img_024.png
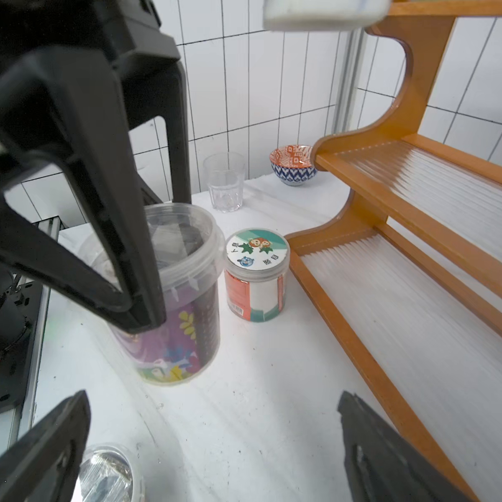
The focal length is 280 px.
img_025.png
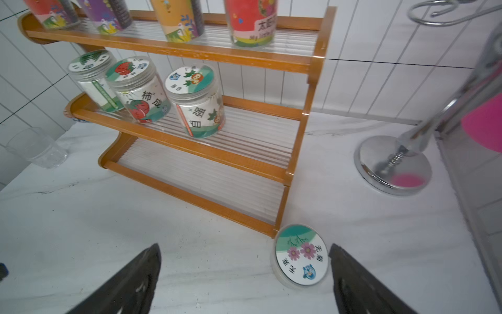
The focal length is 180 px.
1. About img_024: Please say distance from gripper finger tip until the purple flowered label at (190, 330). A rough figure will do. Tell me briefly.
Roughly 34 mm.
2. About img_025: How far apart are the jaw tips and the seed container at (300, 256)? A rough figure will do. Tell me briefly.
204 mm.
